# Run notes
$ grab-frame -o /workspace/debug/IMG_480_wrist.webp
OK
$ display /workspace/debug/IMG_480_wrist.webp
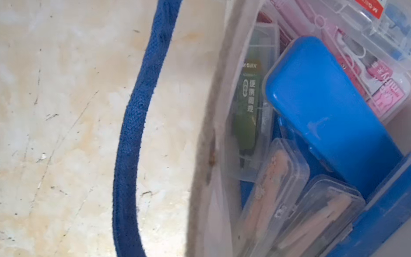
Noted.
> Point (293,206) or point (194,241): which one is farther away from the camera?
Point (293,206) is further away.
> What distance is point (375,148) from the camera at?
I'd estimate 22.4 centimetres.
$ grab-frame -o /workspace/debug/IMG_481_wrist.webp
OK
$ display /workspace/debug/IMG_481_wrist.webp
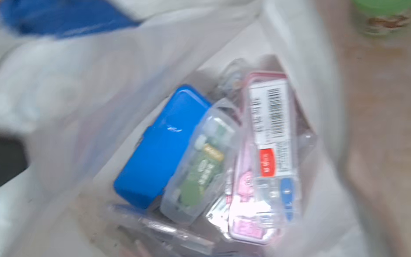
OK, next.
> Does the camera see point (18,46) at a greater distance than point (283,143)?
No.
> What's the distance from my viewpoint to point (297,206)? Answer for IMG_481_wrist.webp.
Looks like 27.0 centimetres.
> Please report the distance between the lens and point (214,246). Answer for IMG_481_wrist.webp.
32.3 centimetres, roughly.
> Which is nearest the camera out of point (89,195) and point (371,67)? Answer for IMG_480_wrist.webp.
Point (371,67) is closer.
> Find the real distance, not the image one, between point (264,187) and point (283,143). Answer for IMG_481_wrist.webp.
They're about 4.3 centimetres apart.
